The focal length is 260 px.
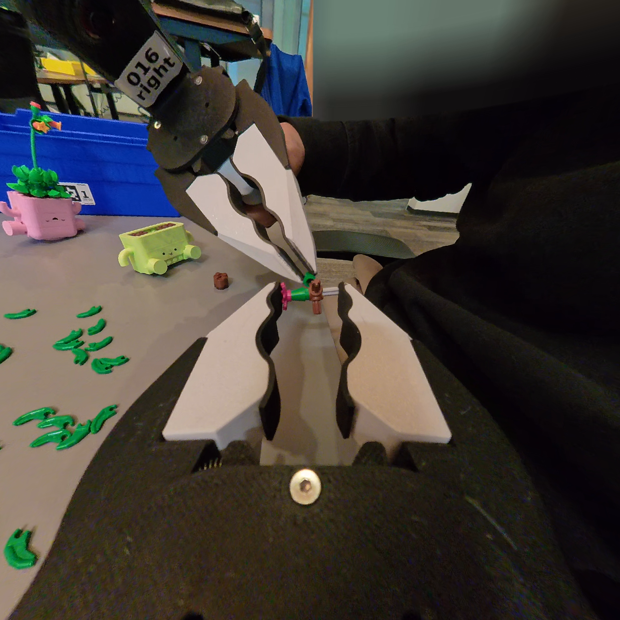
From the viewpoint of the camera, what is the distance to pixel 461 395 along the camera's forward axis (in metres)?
0.073

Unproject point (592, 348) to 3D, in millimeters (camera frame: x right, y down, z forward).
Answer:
(146, 20, 134)

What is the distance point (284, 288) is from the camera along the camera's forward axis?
142 millimetres

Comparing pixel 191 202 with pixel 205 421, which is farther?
pixel 191 202

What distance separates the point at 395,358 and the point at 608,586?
181 mm

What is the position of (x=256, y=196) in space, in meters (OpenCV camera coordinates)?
(-0.043, -0.092, 0.209)

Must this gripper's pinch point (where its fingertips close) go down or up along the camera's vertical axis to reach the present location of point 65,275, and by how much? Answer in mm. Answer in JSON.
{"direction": "up", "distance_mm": 22}

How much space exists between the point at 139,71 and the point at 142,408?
19.5 centimetres

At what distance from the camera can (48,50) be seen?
3.655m

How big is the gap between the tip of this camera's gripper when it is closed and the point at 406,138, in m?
0.248

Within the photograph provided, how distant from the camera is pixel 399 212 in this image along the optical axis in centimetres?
295.5

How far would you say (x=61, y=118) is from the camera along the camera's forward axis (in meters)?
0.449

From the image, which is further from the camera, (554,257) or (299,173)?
(299,173)

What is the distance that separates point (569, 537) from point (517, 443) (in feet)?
0.152

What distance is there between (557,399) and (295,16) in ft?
22.499

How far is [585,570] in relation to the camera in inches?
5.40

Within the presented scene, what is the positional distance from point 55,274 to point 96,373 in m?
0.161

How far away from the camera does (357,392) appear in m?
0.074

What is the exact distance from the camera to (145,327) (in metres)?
0.238

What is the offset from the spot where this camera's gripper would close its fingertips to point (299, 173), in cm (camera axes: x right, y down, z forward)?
(-1.2, -13.3, 12.8)

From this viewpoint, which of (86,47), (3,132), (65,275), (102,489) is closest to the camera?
(102,489)

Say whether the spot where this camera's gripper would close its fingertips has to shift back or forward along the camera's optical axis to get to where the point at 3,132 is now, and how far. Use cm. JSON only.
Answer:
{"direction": "forward", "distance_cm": 15.2}

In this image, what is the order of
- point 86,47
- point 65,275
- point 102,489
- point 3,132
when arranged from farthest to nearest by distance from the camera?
point 3,132 → point 65,275 → point 86,47 → point 102,489

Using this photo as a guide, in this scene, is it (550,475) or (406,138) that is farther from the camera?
(406,138)

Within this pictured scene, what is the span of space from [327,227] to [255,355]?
2.353m

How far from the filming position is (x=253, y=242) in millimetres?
159

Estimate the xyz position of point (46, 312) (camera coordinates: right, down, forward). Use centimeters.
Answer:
(-23.8, 0.2, 23.5)
